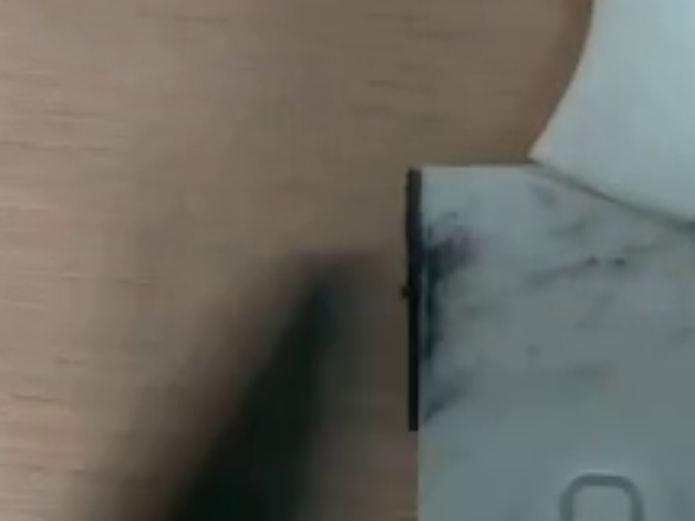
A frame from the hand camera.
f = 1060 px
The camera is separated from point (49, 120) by 17 centimeters.
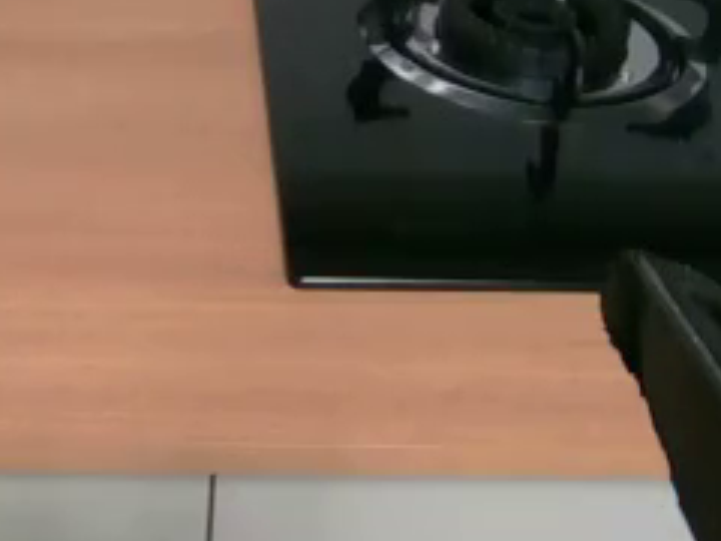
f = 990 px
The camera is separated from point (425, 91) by 61 centimeters.
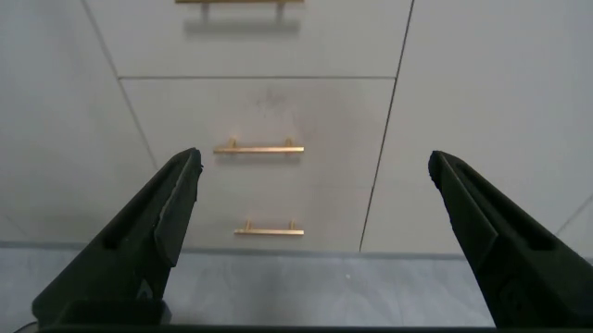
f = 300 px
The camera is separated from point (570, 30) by 42 centimeters.
